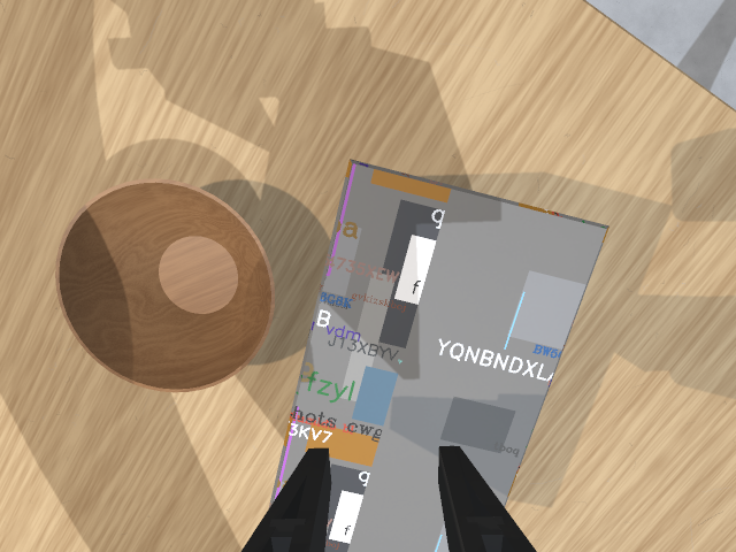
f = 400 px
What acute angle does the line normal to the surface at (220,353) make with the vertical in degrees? 53°
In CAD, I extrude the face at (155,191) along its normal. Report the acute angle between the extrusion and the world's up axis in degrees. 57°
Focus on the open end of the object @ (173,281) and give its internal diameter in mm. 90 millimetres
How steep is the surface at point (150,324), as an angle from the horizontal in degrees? 51°
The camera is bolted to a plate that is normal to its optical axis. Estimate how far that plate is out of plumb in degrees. 78°
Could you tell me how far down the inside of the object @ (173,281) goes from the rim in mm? 33 millimetres
